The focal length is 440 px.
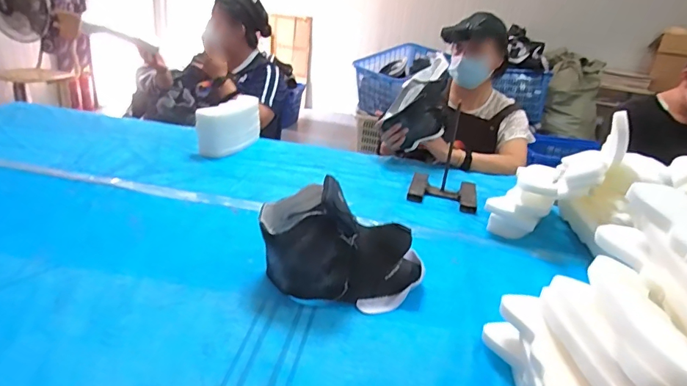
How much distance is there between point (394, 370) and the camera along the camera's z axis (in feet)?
1.879

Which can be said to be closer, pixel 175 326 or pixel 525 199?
pixel 175 326

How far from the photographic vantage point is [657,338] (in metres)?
0.412

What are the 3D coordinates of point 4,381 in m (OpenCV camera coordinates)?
(-0.389, 0.216, 0.503)

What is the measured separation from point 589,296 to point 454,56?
1042 mm

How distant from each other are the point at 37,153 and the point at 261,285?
882 millimetres

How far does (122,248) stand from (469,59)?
1.124 m

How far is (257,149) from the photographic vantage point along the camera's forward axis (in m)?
1.308

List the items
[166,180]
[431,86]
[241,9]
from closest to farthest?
[166,180]
[431,86]
[241,9]

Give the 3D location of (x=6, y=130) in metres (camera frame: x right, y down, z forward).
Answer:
(-1.019, -0.190, 1.328)

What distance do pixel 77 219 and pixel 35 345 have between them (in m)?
0.338

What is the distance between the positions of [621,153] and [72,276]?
101.4 cm

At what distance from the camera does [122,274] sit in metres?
0.699

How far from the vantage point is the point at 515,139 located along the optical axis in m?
1.392

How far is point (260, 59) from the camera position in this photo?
187.8 cm

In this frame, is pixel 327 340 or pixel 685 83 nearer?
pixel 327 340

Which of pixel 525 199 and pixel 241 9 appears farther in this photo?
pixel 241 9

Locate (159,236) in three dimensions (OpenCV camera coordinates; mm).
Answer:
(-340, 81, 810)

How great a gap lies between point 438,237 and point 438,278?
5.74 inches

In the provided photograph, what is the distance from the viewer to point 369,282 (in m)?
0.684

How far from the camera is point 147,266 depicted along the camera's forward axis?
0.724 meters

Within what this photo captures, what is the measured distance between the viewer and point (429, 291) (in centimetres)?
73.2

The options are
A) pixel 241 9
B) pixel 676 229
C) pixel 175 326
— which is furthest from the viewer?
pixel 241 9
